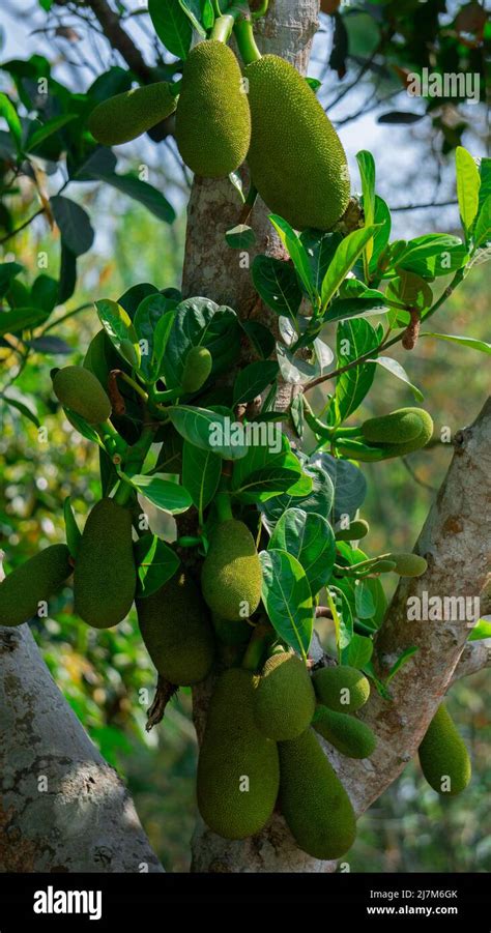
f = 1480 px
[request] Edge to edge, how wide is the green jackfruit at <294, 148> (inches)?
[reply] 4.5 inches.
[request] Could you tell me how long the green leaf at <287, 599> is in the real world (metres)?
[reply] 0.145 metres.
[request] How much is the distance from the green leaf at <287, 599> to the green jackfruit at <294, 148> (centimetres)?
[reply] 56.5 centimetres.
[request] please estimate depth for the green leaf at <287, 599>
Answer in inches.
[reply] 74.7 inches.
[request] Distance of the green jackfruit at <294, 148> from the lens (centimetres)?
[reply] 182.3 centimetres.
